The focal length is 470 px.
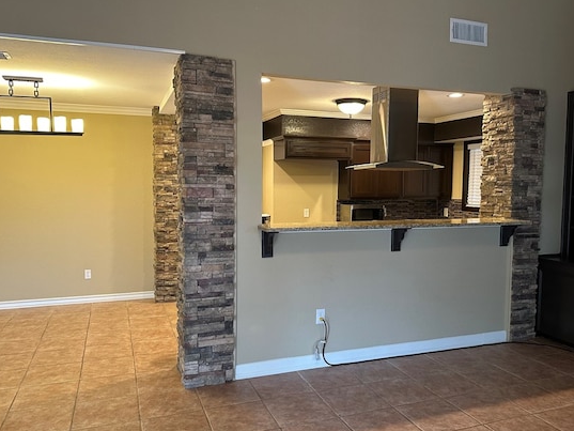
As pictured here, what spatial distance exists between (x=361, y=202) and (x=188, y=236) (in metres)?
4.11

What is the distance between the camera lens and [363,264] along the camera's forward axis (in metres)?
3.75

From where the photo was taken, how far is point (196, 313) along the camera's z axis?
329 cm

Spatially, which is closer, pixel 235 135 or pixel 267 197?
pixel 235 135

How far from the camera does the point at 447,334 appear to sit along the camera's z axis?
4.05 metres

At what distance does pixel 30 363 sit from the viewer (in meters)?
3.78

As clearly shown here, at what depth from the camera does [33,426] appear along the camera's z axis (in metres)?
2.81

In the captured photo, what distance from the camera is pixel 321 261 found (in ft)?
11.9

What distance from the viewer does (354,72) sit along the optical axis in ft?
11.7

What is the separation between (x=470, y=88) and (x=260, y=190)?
206cm

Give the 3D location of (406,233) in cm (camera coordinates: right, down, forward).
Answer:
(100, 15, 386)

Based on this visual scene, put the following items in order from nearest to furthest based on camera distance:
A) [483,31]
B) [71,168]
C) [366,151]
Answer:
[483,31] < [71,168] < [366,151]

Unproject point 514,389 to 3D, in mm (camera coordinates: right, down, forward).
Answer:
(1601, 1225, 3226)

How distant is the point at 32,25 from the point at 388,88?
263cm

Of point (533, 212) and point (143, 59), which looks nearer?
point (143, 59)

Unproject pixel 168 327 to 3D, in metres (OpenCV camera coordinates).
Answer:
(-1.16, 1.11, 4.65)

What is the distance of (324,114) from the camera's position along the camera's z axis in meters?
6.20

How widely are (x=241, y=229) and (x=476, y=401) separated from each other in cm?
197

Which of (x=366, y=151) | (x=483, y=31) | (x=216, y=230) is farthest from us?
(x=366, y=151)

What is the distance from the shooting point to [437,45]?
379 cm

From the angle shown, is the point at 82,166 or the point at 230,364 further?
the point at 82,166

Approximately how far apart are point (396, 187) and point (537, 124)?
2.83 meters

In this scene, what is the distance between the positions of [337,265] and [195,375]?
4.35 feet
